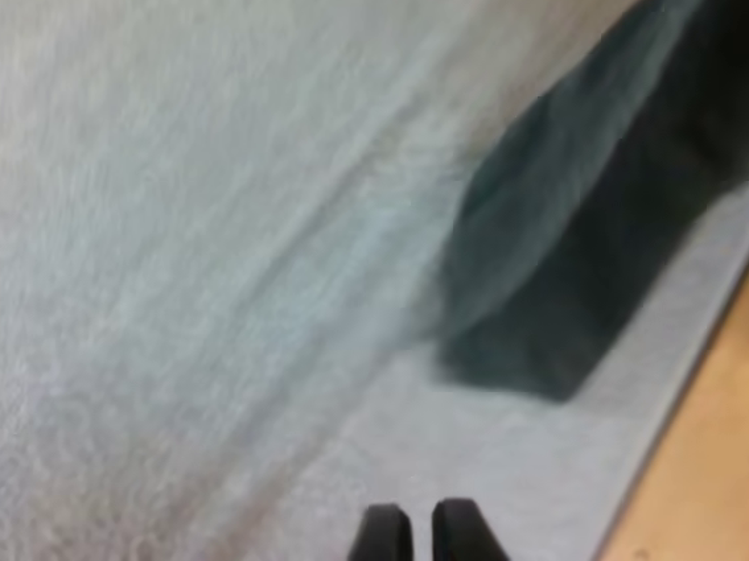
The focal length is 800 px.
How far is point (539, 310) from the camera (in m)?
0.408
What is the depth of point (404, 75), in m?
0.431
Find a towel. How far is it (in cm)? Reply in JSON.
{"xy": [580, 258], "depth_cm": 42.0}
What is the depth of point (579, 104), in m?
0.440
